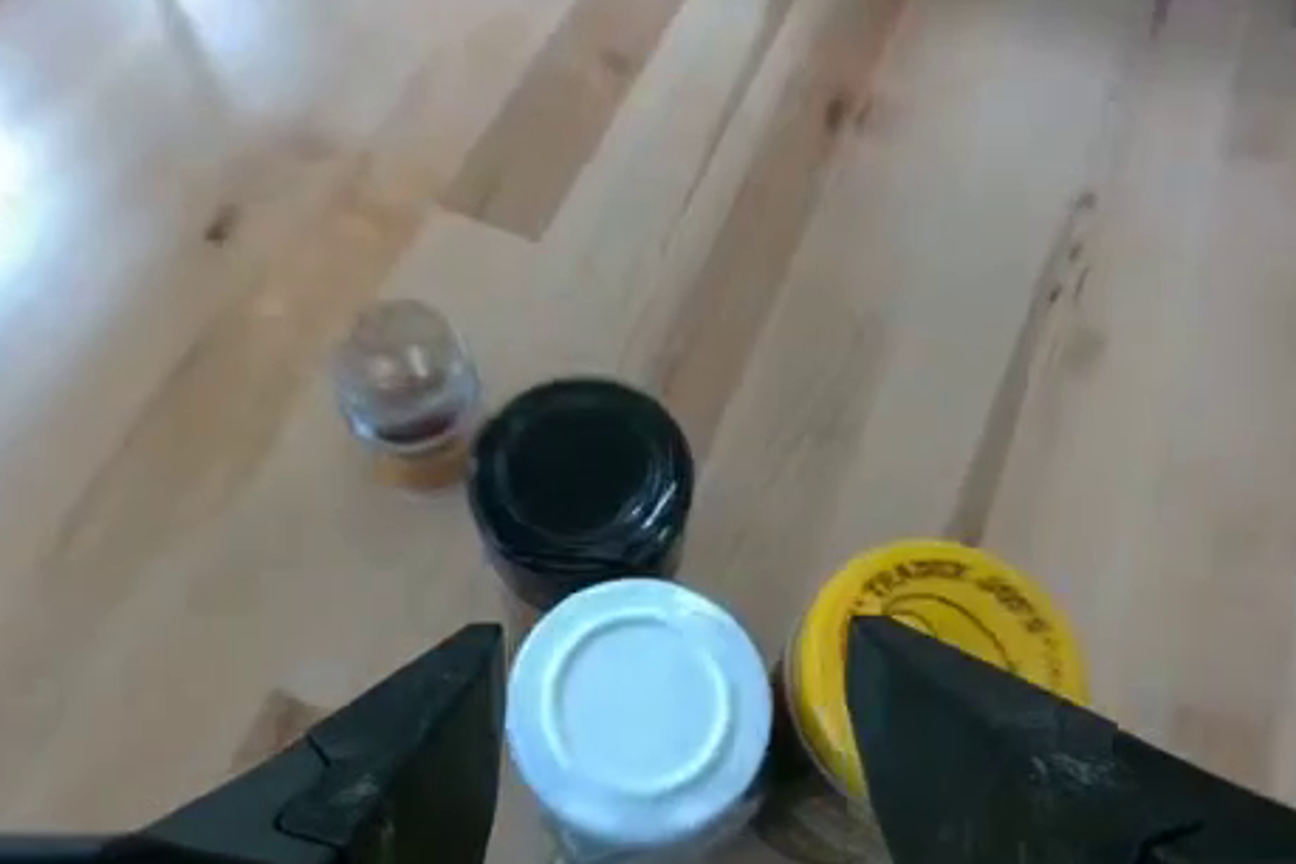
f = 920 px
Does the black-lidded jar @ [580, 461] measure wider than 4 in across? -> No.
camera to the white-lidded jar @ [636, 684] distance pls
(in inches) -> Roughly 6 in.
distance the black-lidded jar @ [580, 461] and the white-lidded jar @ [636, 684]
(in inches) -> Roughly 2 in.
